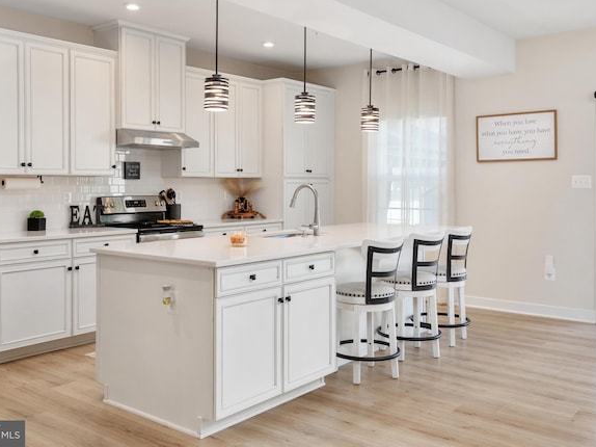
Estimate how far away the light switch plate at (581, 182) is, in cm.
577.3
